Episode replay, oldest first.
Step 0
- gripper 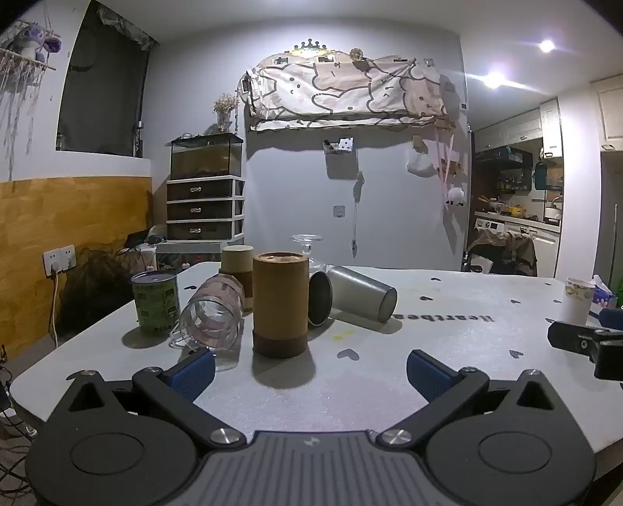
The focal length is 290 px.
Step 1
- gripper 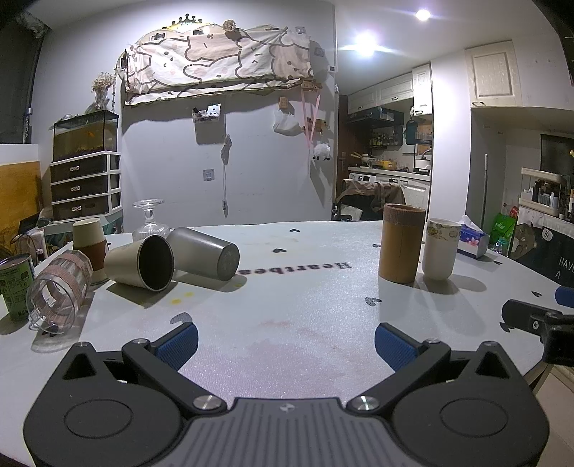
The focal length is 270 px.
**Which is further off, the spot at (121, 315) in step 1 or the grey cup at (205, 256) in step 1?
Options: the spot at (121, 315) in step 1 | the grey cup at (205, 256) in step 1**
the grey cup at (205, 256) in step 1

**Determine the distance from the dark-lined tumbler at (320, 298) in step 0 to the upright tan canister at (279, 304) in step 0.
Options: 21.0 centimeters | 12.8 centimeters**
12.8 centimeters

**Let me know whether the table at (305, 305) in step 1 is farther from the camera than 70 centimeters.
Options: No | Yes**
No

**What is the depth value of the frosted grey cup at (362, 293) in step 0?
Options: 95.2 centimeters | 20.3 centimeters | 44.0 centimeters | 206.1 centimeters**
44.0 centimeters

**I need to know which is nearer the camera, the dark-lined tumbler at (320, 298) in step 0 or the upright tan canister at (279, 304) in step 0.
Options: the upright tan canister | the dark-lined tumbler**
the upright tan canister

